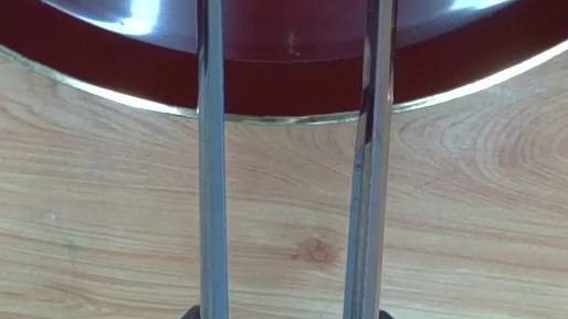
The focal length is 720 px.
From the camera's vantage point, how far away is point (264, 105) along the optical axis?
8.39 inches

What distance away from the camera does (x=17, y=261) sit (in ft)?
0.86

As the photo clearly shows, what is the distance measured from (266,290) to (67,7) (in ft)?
0.40

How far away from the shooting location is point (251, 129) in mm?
242

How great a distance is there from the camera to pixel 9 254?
261mm

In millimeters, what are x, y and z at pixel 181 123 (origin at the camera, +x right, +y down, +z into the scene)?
(-34, -11, 240)

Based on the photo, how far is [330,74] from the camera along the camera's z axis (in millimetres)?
222

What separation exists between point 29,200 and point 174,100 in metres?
0.08

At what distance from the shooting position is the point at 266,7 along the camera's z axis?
0.22m

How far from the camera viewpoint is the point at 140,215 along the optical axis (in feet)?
0.84

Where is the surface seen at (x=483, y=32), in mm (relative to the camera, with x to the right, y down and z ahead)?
(59, -37, 217)

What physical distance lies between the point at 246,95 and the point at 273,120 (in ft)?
0.04

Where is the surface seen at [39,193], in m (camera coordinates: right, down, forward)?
(-0.085, 0.012, 0.250)

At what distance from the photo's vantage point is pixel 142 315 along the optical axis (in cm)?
27.5

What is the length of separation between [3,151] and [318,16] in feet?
0.38

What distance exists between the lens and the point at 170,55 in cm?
22.3
